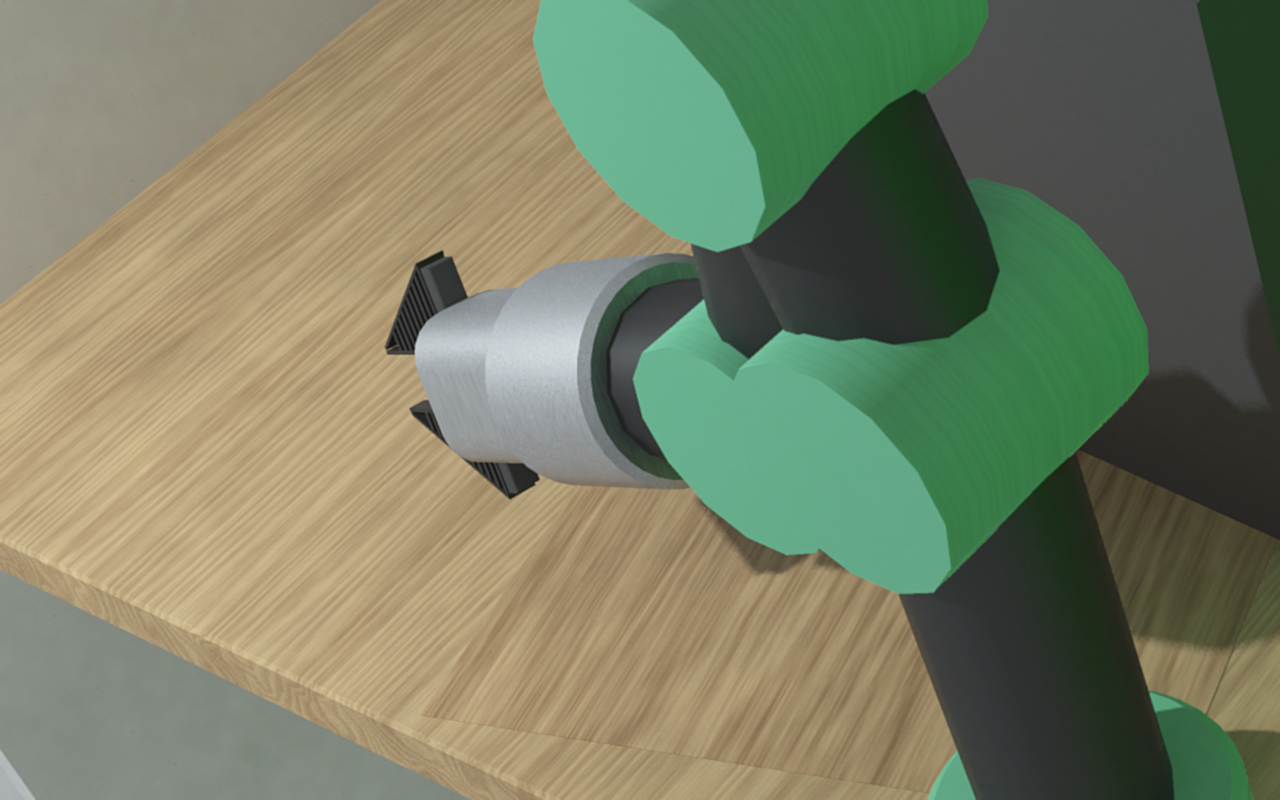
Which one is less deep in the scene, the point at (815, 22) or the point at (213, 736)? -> The point at (815, 22).
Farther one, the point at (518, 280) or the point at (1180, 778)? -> The point at (518, 280).
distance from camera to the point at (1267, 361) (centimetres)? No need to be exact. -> 77 centimetres.
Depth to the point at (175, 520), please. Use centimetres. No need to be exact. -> 107 centimetres.
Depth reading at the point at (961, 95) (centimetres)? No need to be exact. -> 82 centimetres.
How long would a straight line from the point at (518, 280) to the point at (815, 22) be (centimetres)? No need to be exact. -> 59 centimetres.
